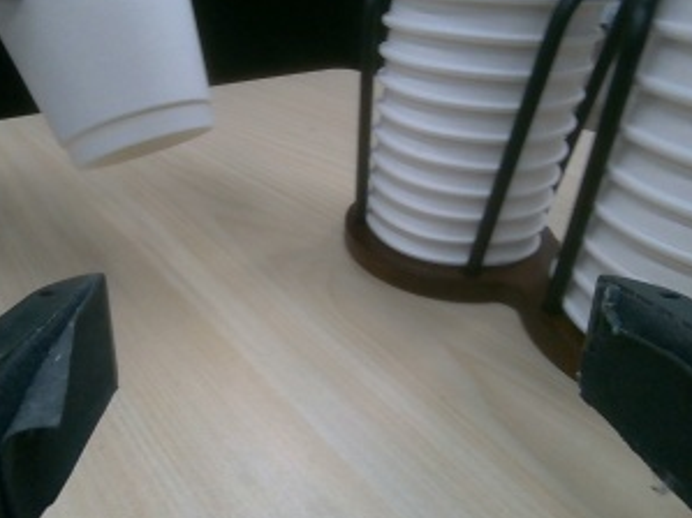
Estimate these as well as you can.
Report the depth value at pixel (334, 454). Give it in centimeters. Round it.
Estimated at 16cm.
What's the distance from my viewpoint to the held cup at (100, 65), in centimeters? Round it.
It's 17cm away.
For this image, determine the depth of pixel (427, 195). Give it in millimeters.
Close to 221mm.
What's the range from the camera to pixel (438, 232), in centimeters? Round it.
About 22cm from the camera.
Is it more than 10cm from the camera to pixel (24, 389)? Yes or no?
no
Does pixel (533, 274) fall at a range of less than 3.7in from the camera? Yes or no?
no
